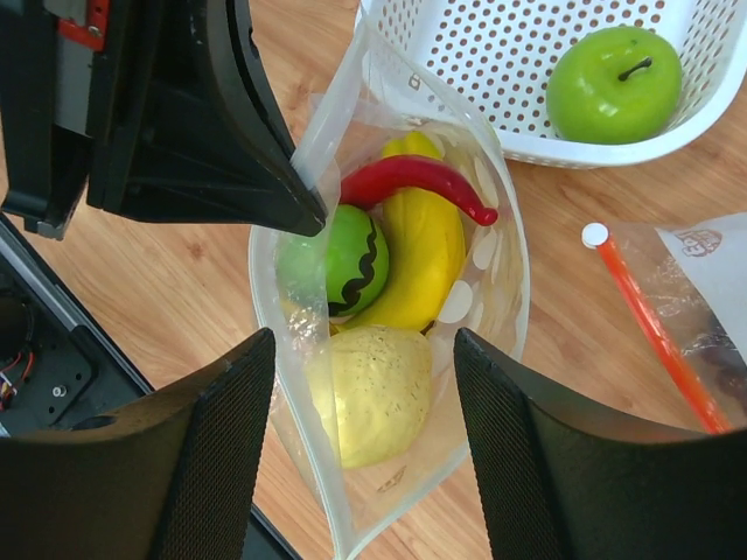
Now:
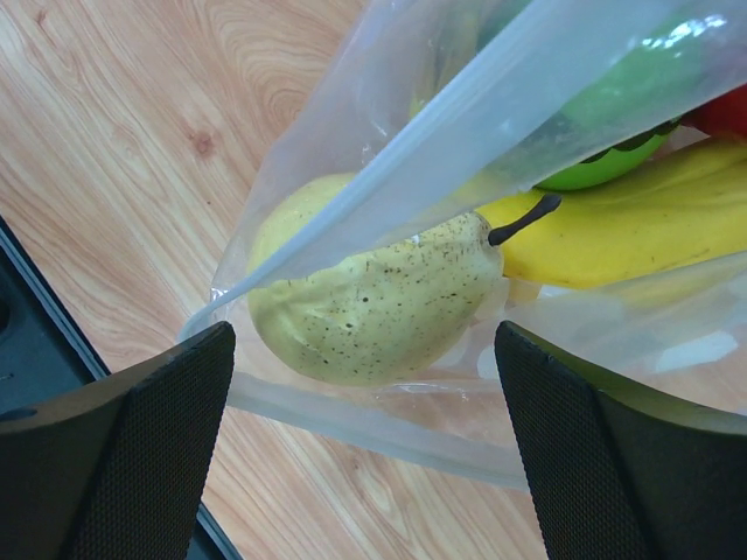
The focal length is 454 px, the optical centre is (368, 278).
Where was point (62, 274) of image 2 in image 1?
[125, 340]
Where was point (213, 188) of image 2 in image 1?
[205, 276]
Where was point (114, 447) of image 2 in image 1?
on the gripper
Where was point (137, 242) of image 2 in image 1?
[165, 314]
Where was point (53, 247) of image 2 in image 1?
[118, 325]
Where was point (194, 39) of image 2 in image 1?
hidden
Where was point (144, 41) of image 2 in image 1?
hidden
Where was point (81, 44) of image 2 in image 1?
hidden
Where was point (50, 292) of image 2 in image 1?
[120, 351]
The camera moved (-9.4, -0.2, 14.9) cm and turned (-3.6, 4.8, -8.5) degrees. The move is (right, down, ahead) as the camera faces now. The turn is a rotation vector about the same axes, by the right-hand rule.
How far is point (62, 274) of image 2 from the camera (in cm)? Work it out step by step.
Same point in image 1: (125, 340)
Lens distortion: small
Corrected for the turn = (125, 340) rotated by (3.6, -4.8, 8.5) degrees = (70, 273)
Disparity in x = 70 − 62 = 8 px, too small to triangulate
Depth by eye ≈ 24.7 cm
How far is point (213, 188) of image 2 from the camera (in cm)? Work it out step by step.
Same point in image 1: (205, 276)
Lens distortion: small
Corrected for the turn = (205, 276) rotated by (3.6, -4.8, 8.5) degrees = (164, 219)
Disparity in x = 164 − 213 = -49 px
Pixels from centre = 164 − 368 = -204 px
Depth = (focal length × move right − pixels from centre × move ahead) ÷ disparity = (454 × (-9.4) − (-204) × 14.9) ÷ (-49) = (-4267.6 − (-3039.6)) ÷ (-49) = -1228 ÷ (-49) = 25.1 cm
